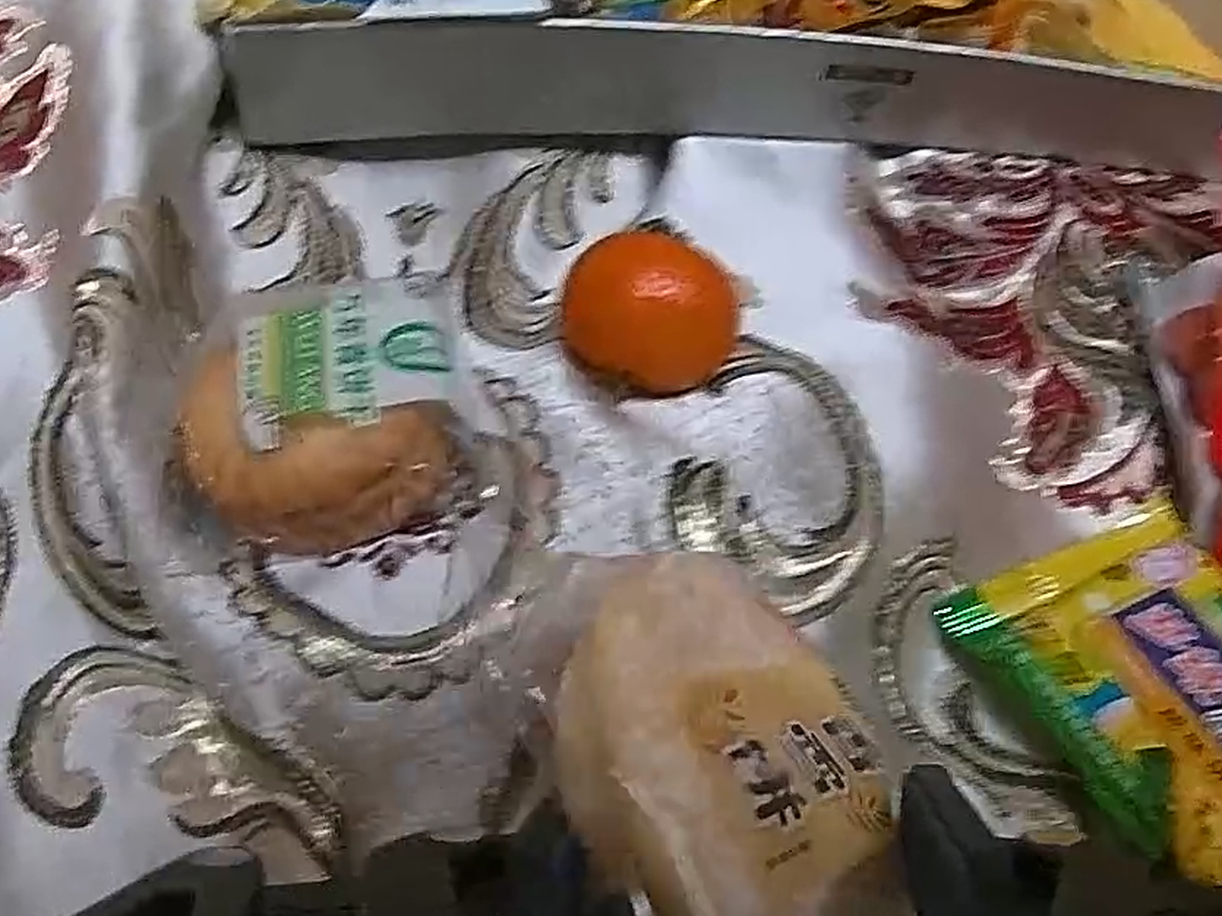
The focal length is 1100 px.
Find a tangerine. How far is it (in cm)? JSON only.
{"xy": [650, 312], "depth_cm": 20.9}
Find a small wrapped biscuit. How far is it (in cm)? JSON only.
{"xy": [321, 436], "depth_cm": 17.5}
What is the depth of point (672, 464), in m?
0.203
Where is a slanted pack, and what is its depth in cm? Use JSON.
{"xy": [1184, 722], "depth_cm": 18.4}
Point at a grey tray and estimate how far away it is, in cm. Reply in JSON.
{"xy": [745, 100], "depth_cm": 27.0}
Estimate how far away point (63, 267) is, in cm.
19.0
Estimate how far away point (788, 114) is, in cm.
27.6
